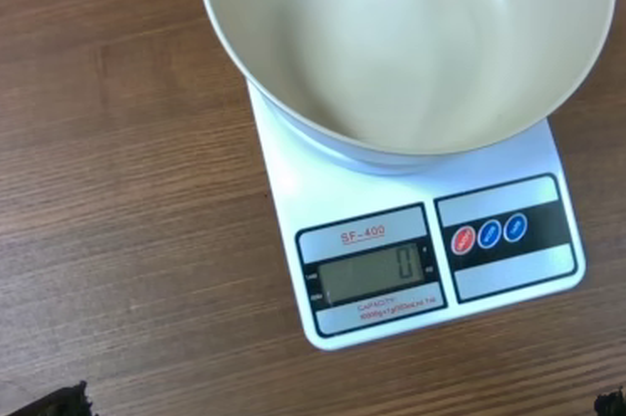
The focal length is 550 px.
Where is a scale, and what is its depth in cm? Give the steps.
Location: (422, 247)
Endpoints: (279, 221), (558, 154)
Span in pixels = √((558 - 279)² + (221 - 154)²) = 287 px
True span ≈ 15.1 cm
Distance = focal length · true span / span in pixels = 550 · 15.1 / 287 = 28.9 cm
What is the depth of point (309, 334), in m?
0.271
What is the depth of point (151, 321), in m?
0.282
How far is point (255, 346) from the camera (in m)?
0.283
